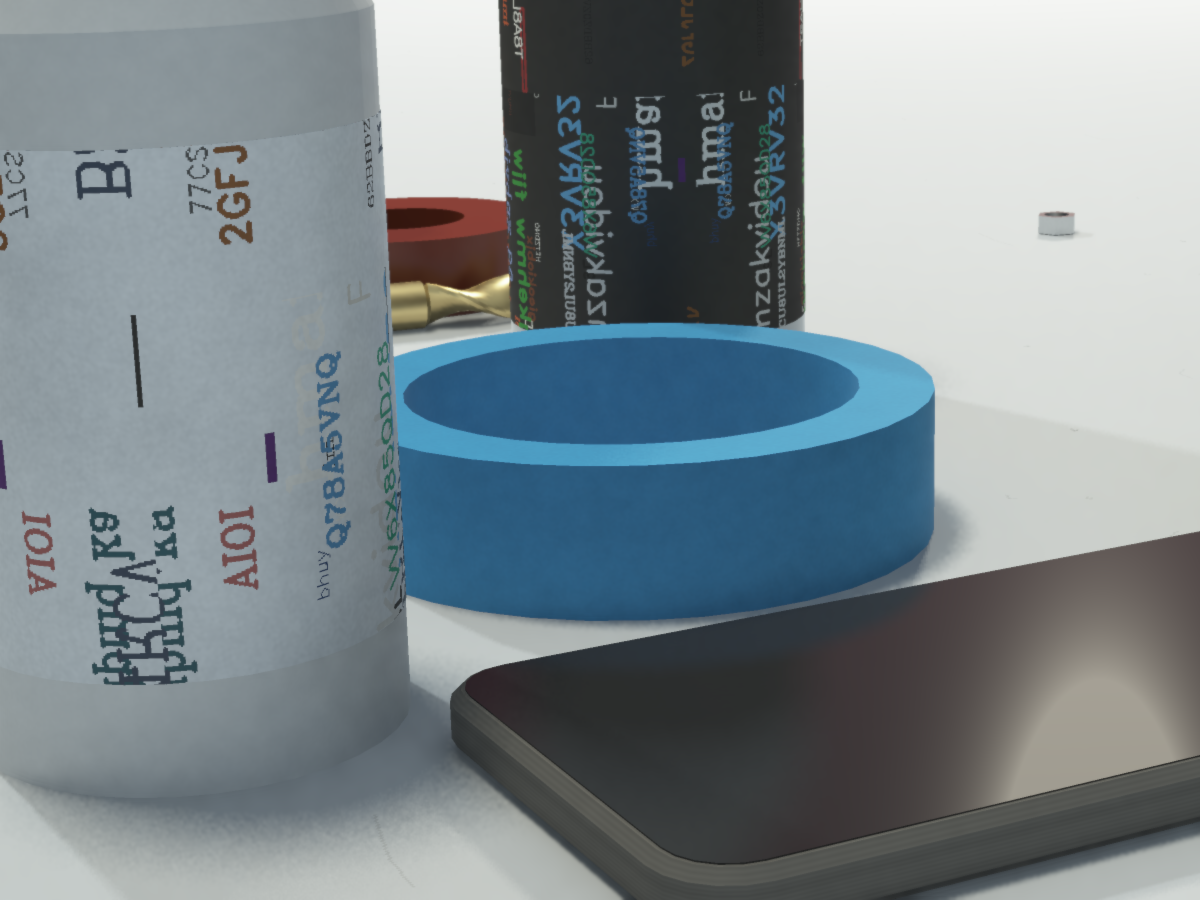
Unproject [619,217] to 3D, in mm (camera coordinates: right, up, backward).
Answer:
(4, 45, -469)

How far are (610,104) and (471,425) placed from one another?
0.075m

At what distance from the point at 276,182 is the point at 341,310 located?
0.019m

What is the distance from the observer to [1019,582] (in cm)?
34.6

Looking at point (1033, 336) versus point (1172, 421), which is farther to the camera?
point (1033, 336)

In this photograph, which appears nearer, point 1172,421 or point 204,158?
point 204,158

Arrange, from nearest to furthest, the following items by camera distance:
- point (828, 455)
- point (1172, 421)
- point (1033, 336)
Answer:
point (828, 455), point (1172, 421), point (1033, 336)

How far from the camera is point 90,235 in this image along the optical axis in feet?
0.924

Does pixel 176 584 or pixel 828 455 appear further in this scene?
pixel 828 455

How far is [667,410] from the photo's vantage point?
442 millimetres

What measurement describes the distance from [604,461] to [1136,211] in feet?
1.246

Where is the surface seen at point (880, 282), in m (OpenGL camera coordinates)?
(0.070, 0.042, -0.605)

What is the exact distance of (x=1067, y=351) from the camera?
525mm

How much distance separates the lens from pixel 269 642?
299 millimetres

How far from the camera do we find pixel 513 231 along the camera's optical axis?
49.0 cm

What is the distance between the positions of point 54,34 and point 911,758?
130 mm

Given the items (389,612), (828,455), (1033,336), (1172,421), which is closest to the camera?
(389,612)

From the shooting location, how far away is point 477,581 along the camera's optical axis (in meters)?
0.365

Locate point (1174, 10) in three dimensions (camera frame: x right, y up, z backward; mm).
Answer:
(315, 241, -1323)

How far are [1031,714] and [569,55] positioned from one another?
20.9 cm

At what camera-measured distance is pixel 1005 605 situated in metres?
0.336

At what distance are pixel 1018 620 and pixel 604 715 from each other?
0.065 metres

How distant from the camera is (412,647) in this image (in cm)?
35.1
